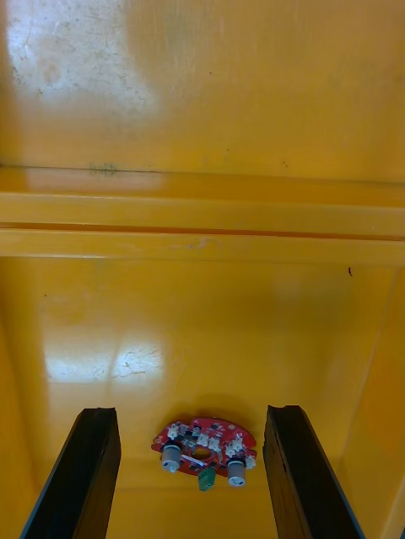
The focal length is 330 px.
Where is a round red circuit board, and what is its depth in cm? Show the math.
Position in the image: (198, 444)
Edge pixels: (152, 445), (251, 448)
Size in the image = √((251 − 152)² + (448 − 445)²) = 99 px
Real size ≈ 9.1 cm
Distance = focal length × real size / size in the image = 330 × 9.1 / 99 = 30.3 cm
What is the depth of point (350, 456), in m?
0.314
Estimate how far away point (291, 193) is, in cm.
18.6
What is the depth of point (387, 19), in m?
0.192
